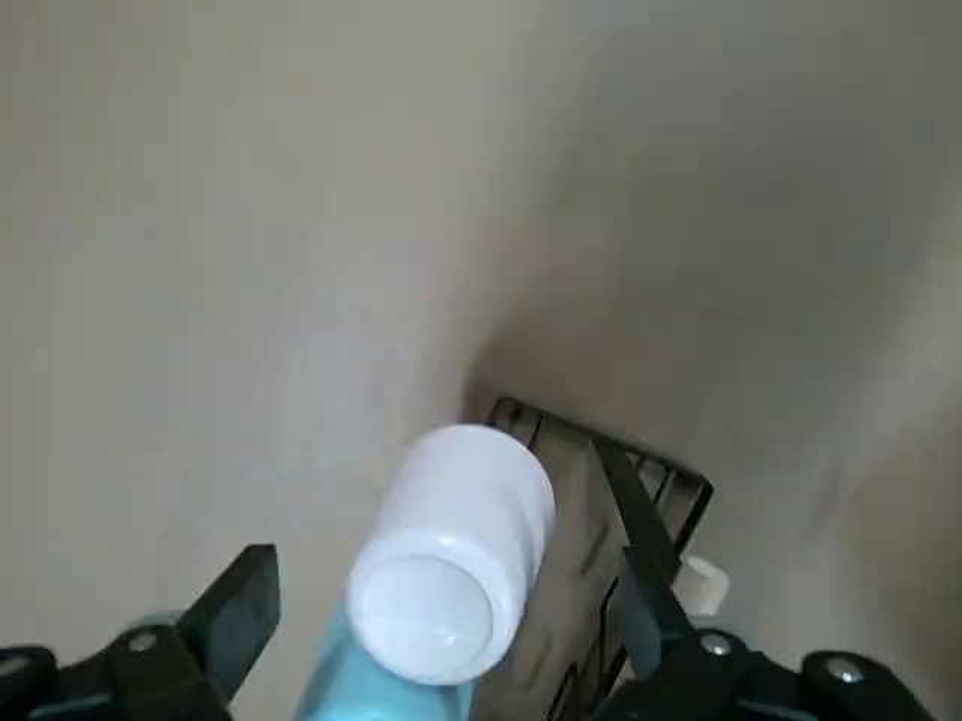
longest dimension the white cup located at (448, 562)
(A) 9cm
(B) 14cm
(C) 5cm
(A) 9cm
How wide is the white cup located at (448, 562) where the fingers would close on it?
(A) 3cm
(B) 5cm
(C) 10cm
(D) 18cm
(B) 5cm
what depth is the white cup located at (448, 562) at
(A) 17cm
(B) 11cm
(A) 17cm
